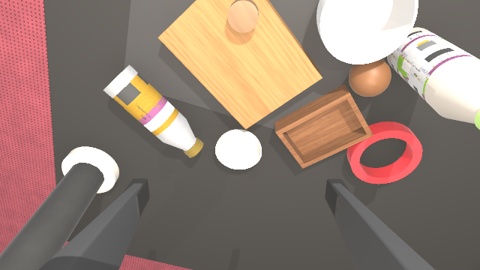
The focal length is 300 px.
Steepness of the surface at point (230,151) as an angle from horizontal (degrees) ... 0
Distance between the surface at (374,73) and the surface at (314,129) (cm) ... 12.2
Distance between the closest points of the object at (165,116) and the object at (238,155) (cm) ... 1.9
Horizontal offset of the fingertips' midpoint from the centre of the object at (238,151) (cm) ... 15.0
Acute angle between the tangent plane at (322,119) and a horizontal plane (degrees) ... 0
